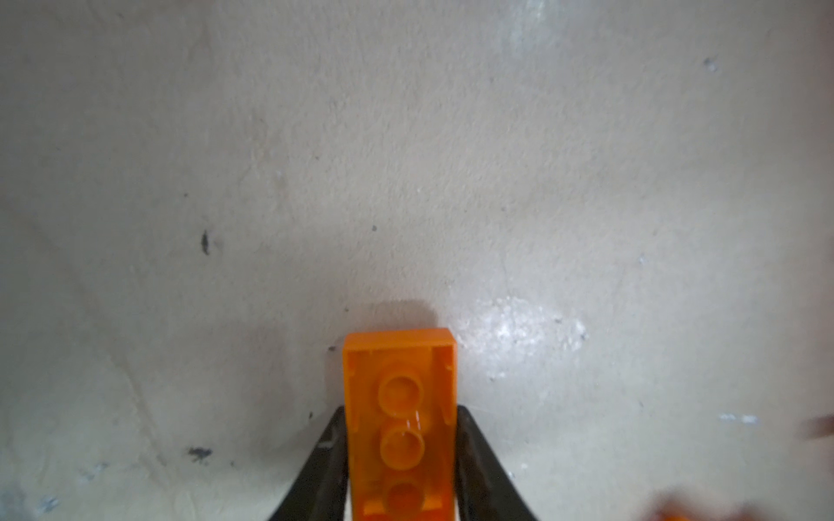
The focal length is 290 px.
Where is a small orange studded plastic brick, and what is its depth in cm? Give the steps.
Position in the image: (401, 366)
Endpoints: (346, 424), (455, 424)
Span in the image = 455 - 346 = 109 px
Real span: about 3.1 cm
Depth = focal length * real span / span in the image = 290 * 3.1 / 109 = 8.2 cm
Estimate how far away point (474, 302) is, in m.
0.094
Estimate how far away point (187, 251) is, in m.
0.086
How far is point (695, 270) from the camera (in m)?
0.098
